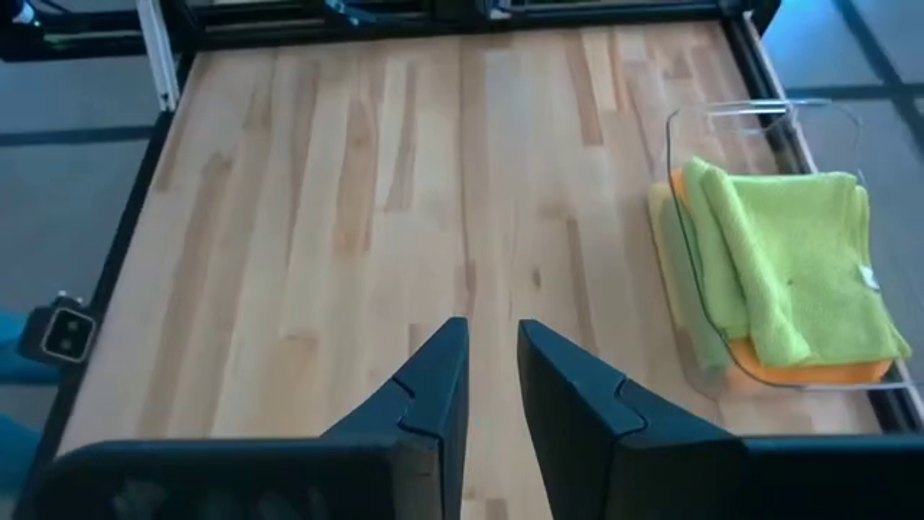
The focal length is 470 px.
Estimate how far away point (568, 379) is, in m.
0.076
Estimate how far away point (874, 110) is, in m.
1.583
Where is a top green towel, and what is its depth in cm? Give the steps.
Position in the image: (790, 218)
Edges: (782, 177), (813, 365)
Size in the image = sqrt((813 - 782)**2 + (365 - 177)**2) = 191 px
Actual size ~ 15.6 cm
Distance = focal length * actual size / size in the image = 470 * 15.6 / 191 = 38.4 cm
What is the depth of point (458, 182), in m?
0.529
